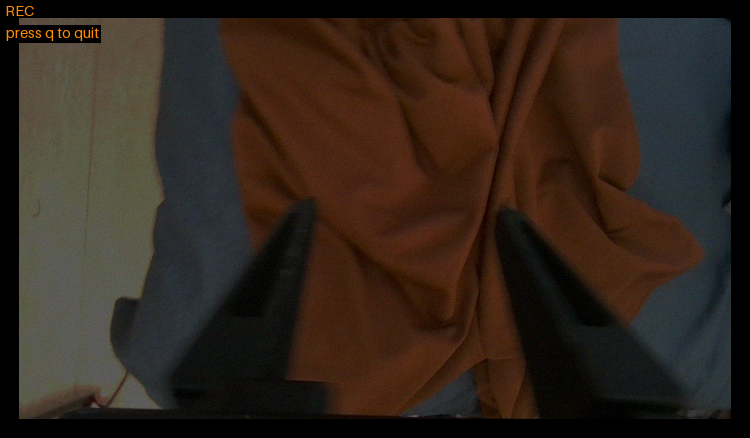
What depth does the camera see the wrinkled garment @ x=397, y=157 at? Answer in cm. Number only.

24.8

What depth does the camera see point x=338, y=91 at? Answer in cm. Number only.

23.7

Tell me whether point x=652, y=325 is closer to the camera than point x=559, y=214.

no

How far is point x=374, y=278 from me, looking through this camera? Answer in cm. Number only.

27.0

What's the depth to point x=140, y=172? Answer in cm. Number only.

82.4

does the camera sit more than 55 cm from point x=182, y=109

no

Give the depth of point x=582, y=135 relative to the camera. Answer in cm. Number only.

29.2

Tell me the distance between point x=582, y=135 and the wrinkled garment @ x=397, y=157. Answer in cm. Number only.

16.0

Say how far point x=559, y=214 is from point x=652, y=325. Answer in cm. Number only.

19.1

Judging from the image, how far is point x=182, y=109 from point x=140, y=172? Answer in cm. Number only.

67.0

